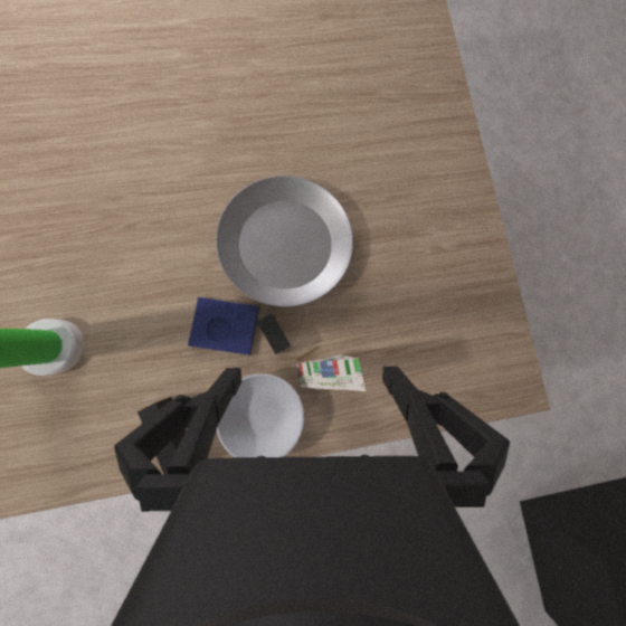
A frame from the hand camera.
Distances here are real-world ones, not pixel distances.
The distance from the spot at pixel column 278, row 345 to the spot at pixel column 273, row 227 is 21.9 centimeters.
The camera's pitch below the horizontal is 82 deg.
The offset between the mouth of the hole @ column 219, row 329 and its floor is 0.5 centimeters.
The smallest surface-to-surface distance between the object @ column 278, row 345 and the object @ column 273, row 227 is 1.4 centimeters.
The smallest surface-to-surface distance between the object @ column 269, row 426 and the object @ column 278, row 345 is 3.2 centimeters.
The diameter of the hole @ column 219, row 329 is 4.3 centimeters.
